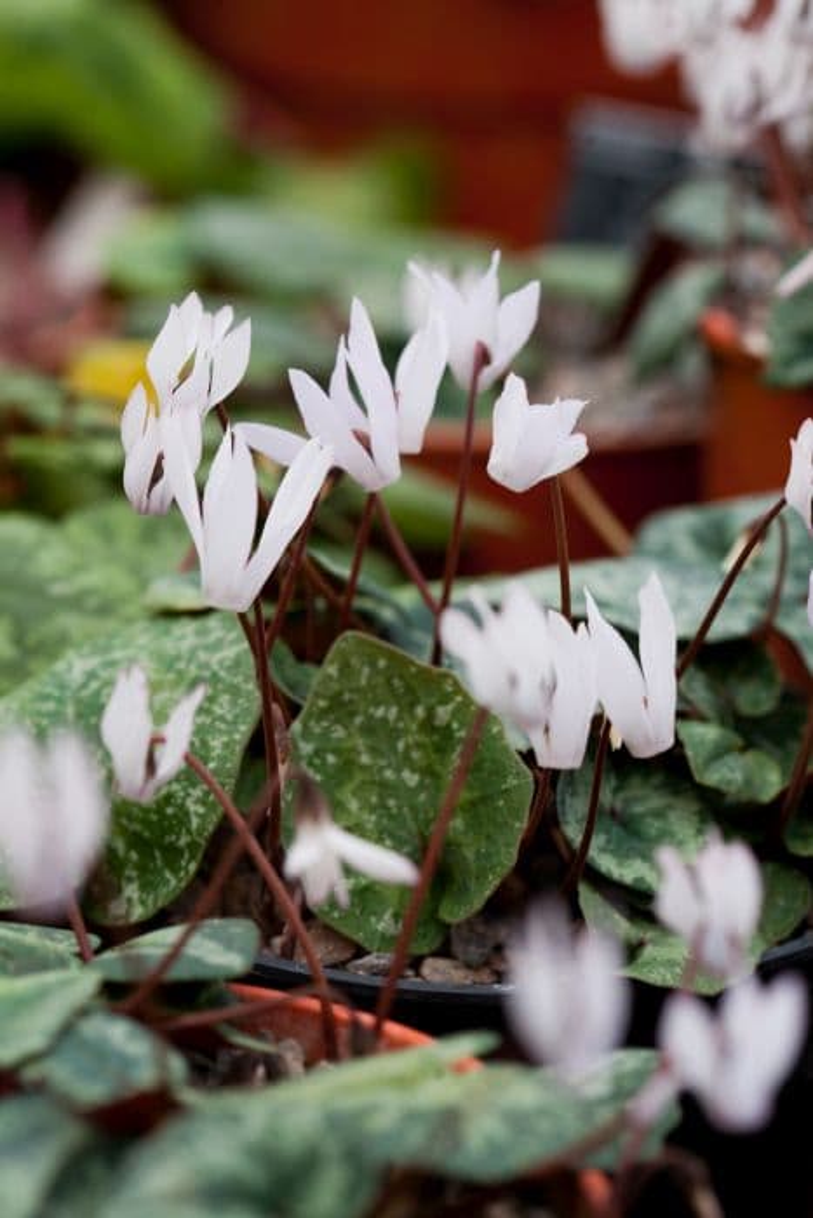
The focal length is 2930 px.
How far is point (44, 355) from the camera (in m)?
1.043
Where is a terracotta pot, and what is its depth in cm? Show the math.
Position in the image: (531, 514)
Edges: (420, 465), (698, 475)
Size in pixels = sqrt((698 - 420)**2 + (475 - 465)**2) = 278 px
Real size ~ 9.6 cm
Distance = focal length * real size / size in pixels = 2930 * 9.6 / 278 = 101.2 cm
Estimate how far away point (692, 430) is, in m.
1.037
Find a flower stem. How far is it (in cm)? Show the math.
Position in the image: (429, 867)
Edges: (376, 1034), (481, 707)
Size in pixels = sqrt((481 - 376)**2 + (1034 - 707)**2) = 343 px
Real size ~ 6.2 cm
Distance = focal length * real size / size in pixels = 2930 * 6.2 / 343 = 53.0 cm
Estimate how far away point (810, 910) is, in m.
0.655
